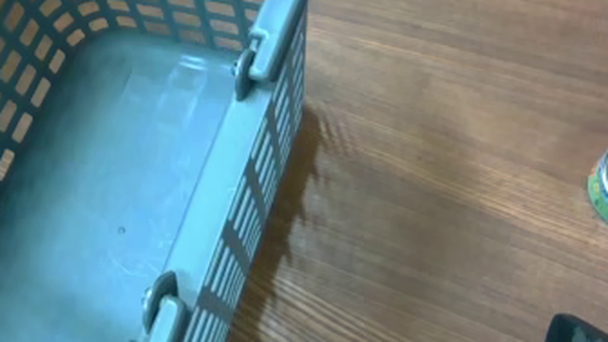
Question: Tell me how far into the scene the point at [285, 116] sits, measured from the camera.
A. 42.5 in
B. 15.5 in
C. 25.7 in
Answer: B. 15.5 in

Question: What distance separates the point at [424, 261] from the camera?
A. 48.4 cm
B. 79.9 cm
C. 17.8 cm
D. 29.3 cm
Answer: A. 48.4 cm

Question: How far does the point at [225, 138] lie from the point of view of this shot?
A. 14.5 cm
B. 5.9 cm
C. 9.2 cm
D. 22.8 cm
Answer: D. 22.8 cm

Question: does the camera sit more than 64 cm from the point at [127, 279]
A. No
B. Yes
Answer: A. No

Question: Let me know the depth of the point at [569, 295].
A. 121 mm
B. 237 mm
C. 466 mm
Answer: C. 466 mm

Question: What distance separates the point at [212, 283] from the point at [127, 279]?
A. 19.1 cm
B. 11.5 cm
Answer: A. 19.1 cm

